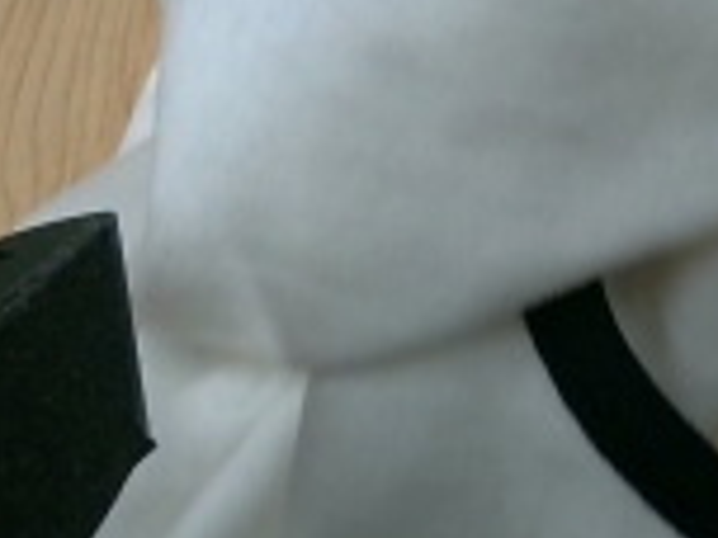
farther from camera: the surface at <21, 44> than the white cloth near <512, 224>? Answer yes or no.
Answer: yes
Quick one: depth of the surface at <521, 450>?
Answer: 0.104 metres
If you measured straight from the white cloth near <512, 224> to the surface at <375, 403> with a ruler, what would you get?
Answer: 0.022 metres
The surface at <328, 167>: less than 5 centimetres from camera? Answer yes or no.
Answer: no
